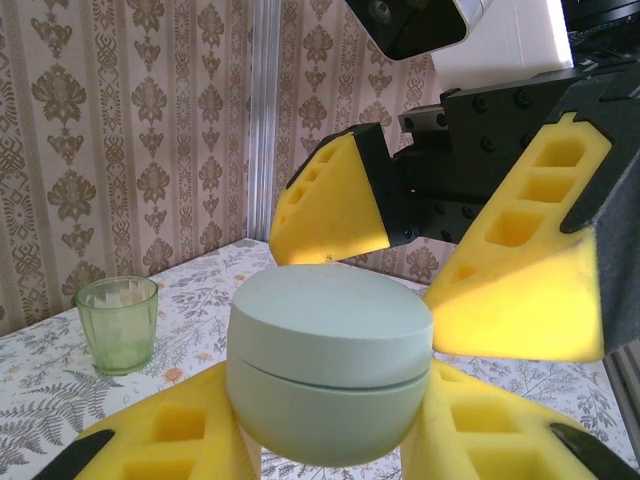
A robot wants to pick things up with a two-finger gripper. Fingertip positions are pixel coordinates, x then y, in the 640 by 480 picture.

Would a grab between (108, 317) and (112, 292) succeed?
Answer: Yes

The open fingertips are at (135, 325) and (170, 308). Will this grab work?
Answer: No

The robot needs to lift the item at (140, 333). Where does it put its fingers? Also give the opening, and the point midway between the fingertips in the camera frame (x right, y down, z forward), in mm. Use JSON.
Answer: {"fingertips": [[78, 331], [158, 303]], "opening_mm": 90, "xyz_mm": [-230, 86, 441]}

